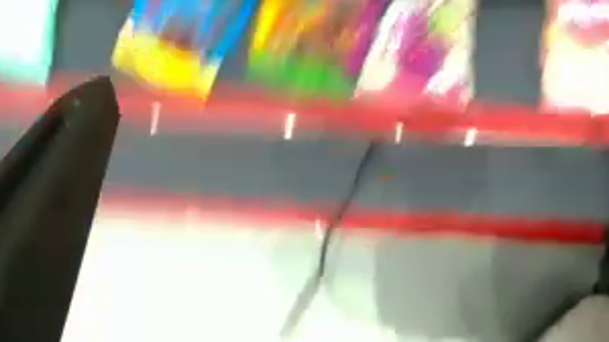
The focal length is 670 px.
**Taking 40 centimeters as the threshold, is pixel (304, 300) beyond it from the camera?**
yep

**Checking: how far is pixel (443, 206) from my camera right now?**
98.7 centimeters

**the depth at pixel (98, 60)?**
67.0 centimeters

**I'm wondering how far pixel (335, 214) is from pixel (443, 206).**
15.9 centimeters

**what depth is pixel (542, 51) at**
61.7 centimeters

